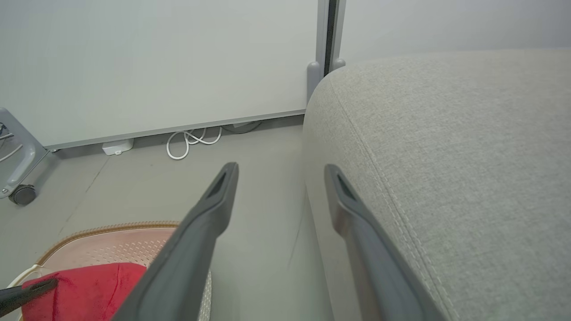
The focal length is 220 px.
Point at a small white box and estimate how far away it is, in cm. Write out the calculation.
Position in the image: (117, 146)
Edges: (103, 150), (132, 145)
Apparent size = √((132 - 103)² + (150 - 145)²) = 29 px
Real size ≈ 9.9 cm
Depth = focal length · real size / apparent size = 220 · 9.9 / 29 = 75.1 cm
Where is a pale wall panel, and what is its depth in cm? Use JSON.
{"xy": [156, 63], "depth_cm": 59.2}
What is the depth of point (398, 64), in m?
0.338
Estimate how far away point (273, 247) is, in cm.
50.9
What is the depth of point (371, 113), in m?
0.264
